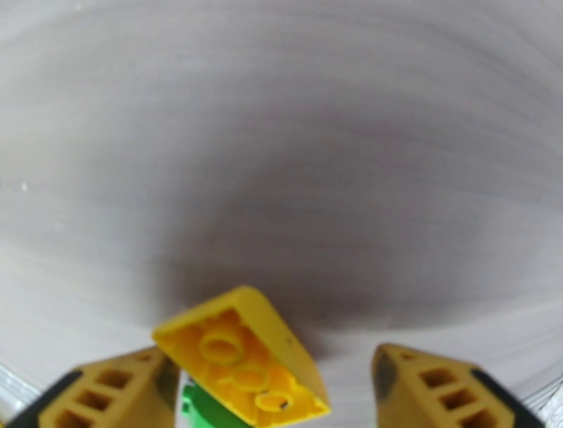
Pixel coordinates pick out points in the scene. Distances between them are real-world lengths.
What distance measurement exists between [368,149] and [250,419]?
0.327 feet

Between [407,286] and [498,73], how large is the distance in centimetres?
8.2

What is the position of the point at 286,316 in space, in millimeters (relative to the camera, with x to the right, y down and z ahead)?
(2, 35, 98)

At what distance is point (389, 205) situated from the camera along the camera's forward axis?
0.274 ft

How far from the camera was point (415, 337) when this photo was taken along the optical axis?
0.104 meters

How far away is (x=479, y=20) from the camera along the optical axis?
0.197 ft

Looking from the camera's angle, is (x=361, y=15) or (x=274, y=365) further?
(x=274, y=365)

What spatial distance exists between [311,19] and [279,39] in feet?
0.035

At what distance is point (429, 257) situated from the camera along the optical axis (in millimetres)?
90

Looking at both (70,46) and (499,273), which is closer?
(70,46)

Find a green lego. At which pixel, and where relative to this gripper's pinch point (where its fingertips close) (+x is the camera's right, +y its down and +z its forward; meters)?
(204,410), offset (-0.032, 0.027, 0.003)

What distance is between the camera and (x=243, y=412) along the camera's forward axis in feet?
0.283

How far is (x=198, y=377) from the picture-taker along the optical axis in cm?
7.7

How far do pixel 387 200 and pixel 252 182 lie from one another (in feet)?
0.129

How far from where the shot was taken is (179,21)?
0.210 ft

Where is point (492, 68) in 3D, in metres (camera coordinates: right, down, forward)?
(0.071, -0.049, 0.066)

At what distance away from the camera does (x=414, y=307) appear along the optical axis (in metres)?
0.098

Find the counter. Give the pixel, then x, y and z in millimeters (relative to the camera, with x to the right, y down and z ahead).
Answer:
(281, 141), at (1, -20, 77)

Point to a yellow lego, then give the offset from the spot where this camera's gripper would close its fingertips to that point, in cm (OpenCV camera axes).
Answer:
[239,352], offset (-1.3, -1.1, -1.6)
